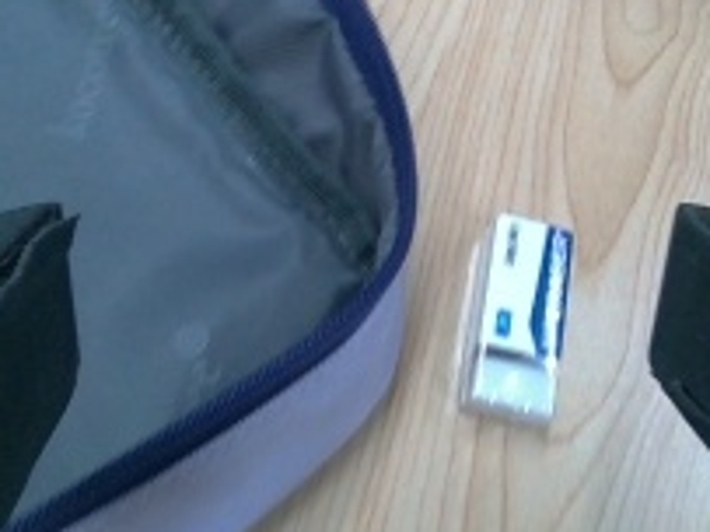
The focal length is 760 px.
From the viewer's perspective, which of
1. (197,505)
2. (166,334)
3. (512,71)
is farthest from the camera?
(512,71)

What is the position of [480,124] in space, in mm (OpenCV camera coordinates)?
(31, -35, 191)

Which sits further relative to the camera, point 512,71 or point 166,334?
point 512,71

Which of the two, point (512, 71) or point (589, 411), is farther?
point (512, 71)

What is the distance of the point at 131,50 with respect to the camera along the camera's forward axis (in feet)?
0.578

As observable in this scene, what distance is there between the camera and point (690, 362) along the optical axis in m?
0.098

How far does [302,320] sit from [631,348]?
0.246ft

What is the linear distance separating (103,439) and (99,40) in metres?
0.094

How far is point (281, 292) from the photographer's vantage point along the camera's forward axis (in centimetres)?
15.5

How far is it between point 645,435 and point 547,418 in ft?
0.086

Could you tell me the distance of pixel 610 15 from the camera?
8.35 inches

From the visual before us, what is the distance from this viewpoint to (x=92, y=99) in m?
0.171

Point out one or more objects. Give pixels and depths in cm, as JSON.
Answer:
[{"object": "small white eraser", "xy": [519, 313], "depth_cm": 16.0}]

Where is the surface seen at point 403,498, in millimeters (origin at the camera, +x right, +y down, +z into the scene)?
(10, 46, 152)

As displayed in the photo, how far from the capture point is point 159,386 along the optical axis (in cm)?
14.4

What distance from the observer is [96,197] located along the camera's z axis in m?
0.161

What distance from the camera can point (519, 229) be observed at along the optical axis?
168 mm

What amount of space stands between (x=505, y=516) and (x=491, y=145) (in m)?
0.087
